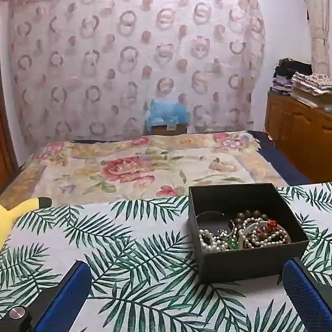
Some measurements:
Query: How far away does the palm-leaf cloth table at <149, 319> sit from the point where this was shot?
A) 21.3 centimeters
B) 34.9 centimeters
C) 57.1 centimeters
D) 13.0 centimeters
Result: A) 21.3 centimeters
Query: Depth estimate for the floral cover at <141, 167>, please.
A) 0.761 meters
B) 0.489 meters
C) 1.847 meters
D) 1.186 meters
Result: D) 1.186 meters
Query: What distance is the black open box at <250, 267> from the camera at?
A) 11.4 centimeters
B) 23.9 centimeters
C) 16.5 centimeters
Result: B) 23.9 centimeters
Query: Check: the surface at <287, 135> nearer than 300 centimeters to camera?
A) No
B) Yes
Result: B) Yes
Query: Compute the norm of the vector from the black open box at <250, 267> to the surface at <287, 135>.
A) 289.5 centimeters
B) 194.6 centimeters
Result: B) 194.6 centimeters
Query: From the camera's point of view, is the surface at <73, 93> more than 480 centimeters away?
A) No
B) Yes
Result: A) No
